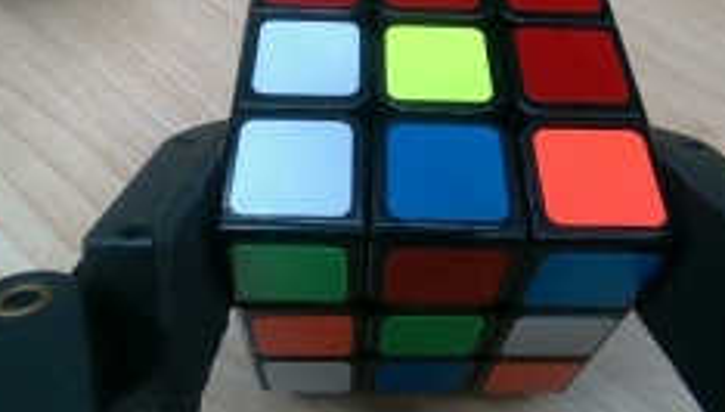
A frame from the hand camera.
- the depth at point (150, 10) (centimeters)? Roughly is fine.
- Around 18cm.
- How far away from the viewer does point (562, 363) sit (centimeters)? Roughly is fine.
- 10cm, roughly.
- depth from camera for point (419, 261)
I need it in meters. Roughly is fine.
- Its depth is about 0.08m.
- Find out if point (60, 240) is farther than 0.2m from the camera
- no
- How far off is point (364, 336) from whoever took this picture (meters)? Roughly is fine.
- Somewhere near 0.09m.
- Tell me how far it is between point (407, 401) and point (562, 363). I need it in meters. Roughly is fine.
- About 0.04m apart.
